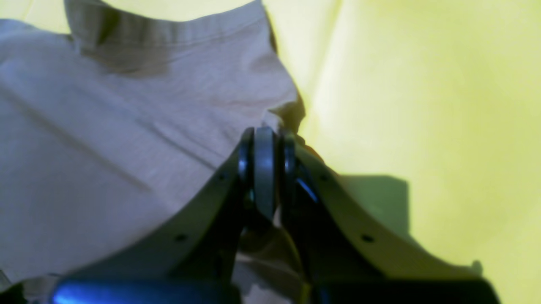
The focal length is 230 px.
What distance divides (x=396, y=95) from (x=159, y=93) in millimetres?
159

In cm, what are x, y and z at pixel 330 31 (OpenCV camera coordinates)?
(4.2, -8.5, 16.3)

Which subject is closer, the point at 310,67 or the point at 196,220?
the point at 196,220

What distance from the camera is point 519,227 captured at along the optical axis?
0.461ft

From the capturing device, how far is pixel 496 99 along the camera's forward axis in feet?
0.489

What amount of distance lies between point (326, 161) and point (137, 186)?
4.86 inches

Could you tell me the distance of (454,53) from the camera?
0.154 m

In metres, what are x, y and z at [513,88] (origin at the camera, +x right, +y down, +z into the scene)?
(0.159, -0.042, 0.149)

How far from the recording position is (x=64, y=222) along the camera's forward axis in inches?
6.00

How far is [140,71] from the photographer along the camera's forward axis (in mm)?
159

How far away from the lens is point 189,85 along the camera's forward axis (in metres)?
0.154

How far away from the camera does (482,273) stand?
140 mm

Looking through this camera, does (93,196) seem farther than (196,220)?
Yes

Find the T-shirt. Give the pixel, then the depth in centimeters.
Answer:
[126,126], 15.2 centimeters

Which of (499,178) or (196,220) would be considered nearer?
(196,220)

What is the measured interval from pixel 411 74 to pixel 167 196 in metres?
0.179

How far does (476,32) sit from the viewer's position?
6.08 inches

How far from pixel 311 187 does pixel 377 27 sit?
139 millimetres
